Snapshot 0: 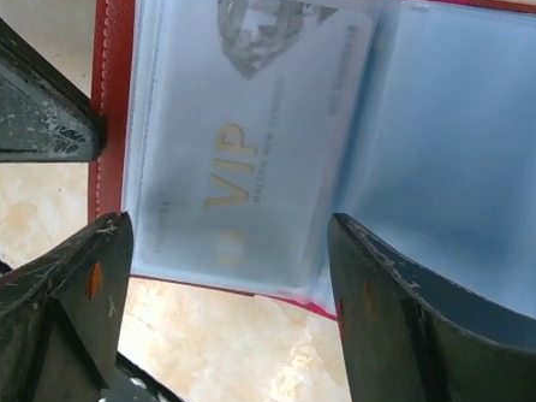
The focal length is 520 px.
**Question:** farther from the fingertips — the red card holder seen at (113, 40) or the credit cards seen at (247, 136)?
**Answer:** The red card holder.

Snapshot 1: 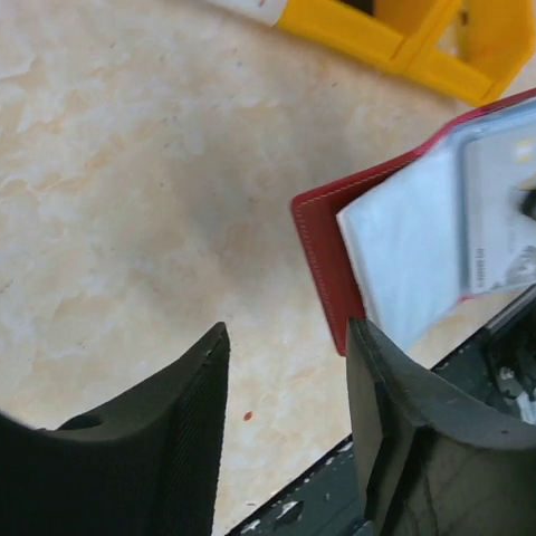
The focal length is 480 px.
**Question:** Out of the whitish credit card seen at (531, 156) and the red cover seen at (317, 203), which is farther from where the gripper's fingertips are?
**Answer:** The whitish credit card.

